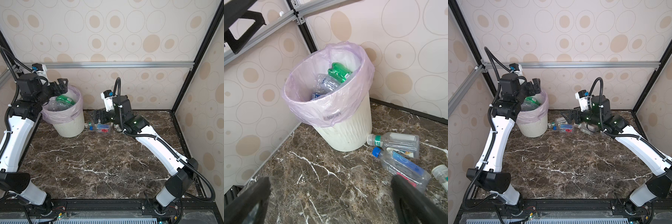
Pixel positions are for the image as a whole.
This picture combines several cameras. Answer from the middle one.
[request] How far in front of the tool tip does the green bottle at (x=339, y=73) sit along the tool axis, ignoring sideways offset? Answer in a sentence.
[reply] It's 40.9 centimeters.
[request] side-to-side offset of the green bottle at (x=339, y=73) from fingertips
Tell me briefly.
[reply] 3.6 centimeters to the right.
